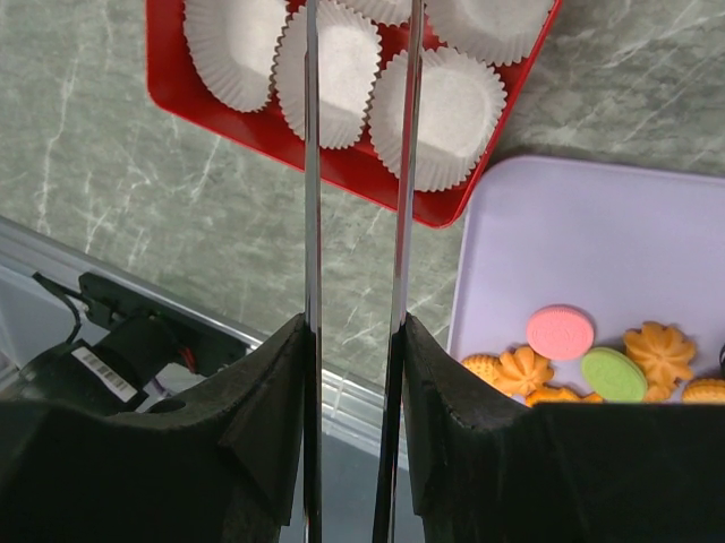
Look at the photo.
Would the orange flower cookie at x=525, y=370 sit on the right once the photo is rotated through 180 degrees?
no
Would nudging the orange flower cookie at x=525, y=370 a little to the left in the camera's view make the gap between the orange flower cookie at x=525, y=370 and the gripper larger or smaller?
smaller
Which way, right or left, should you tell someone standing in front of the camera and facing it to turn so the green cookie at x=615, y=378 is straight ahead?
left
